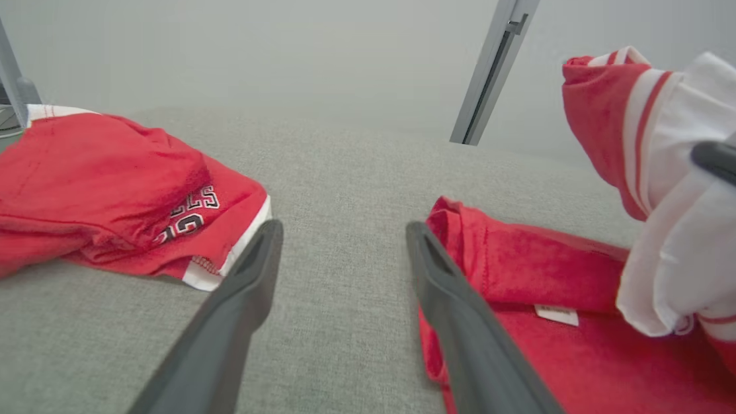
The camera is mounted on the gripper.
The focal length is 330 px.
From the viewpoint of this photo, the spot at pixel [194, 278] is 7.2 in away.
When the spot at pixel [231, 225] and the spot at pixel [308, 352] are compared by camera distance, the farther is the spot at pixel [231, 225].
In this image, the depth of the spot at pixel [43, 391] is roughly 5.3 in.
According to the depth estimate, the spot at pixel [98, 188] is 7.4 in from the camera.
